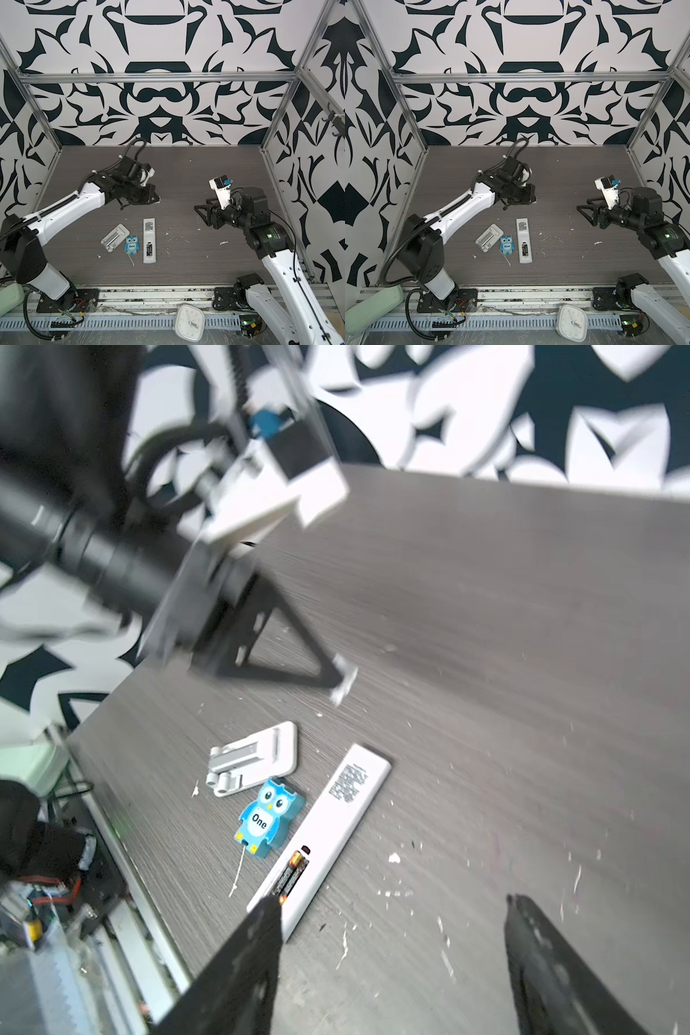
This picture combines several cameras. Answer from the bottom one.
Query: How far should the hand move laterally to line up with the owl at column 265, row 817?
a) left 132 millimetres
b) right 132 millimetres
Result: a)
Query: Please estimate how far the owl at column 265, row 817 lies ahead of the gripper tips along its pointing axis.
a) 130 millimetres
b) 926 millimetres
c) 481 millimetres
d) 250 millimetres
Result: d)
